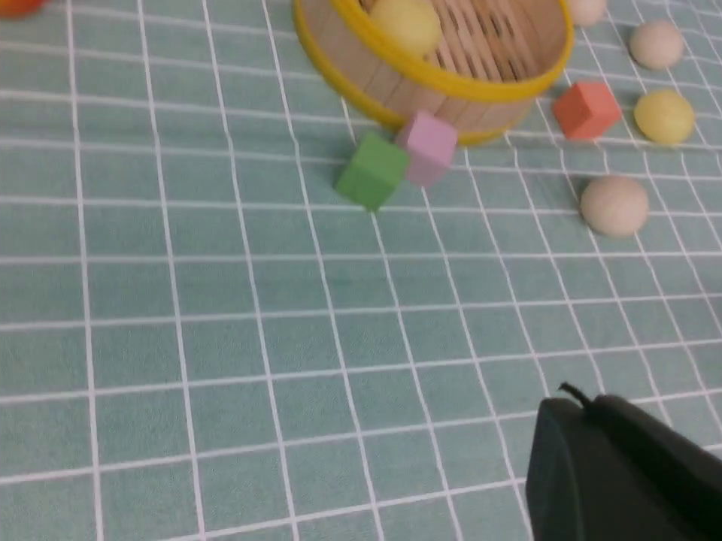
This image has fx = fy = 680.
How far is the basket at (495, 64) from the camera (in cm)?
50.1
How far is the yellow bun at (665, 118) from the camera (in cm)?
62.0
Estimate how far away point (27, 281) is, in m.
0.361
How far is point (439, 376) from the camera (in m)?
0.426
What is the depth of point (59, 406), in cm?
33.9
